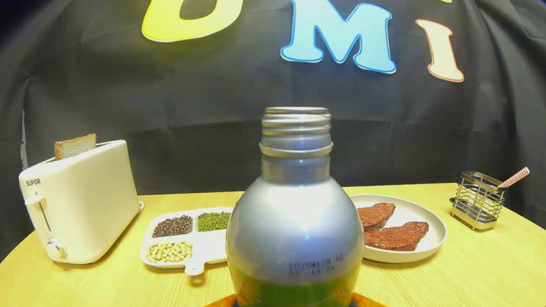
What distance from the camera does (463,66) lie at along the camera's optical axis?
2.050 ft

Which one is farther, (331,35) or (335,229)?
(331,35)

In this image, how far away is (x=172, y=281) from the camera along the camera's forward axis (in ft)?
0.776

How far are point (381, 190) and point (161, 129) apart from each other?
55.4cm

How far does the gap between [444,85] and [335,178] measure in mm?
542

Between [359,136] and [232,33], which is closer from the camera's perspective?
[232,33]

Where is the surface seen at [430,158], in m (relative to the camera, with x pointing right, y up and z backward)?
(0.504, 0.006, -0.656)

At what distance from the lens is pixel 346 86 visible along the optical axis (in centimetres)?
58.6

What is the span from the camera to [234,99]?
1.808 ft

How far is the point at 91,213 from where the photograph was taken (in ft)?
0.805

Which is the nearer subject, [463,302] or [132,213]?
[463,302]

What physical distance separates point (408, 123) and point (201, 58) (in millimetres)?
594

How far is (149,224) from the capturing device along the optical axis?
0.389 metres

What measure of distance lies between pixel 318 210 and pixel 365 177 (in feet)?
1.971

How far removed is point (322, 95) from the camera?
22.84 inches

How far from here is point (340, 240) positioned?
78 mm

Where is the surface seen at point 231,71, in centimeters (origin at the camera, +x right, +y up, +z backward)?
(-10.1, 23.1, -54.2)

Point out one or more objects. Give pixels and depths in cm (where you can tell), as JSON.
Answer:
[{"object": "white plate", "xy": [430, 237], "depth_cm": 28.8}, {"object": "wooden table", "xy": [479, 281], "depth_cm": 18.2}, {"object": "cream toaster", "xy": [80, 201]}, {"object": "wire holder", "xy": [477, 201]}]
